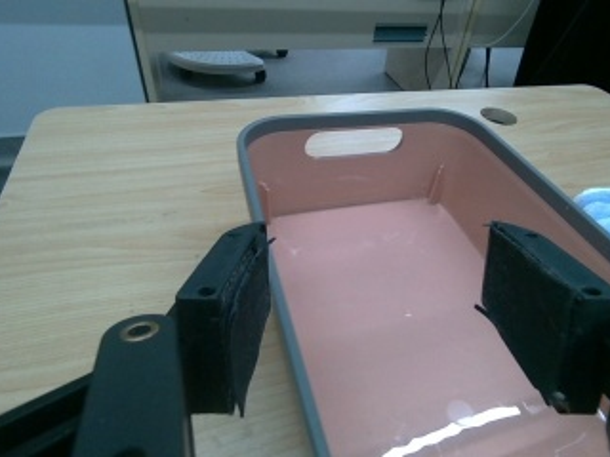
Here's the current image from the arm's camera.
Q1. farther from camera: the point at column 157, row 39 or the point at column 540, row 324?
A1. point at column 157, row 39

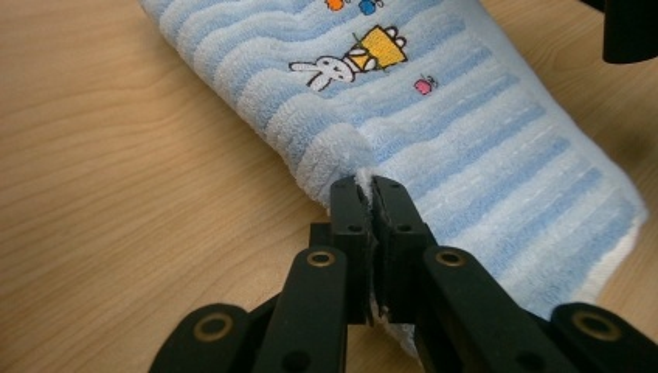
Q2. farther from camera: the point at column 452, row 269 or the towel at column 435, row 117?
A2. towel at column 435, row 117

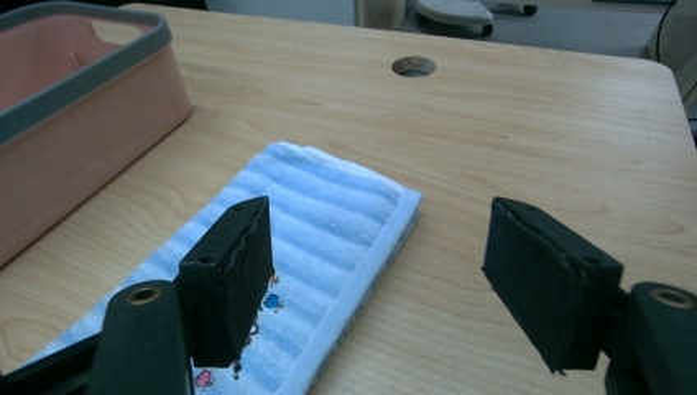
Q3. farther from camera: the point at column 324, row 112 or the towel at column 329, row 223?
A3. point at column 324, row 112

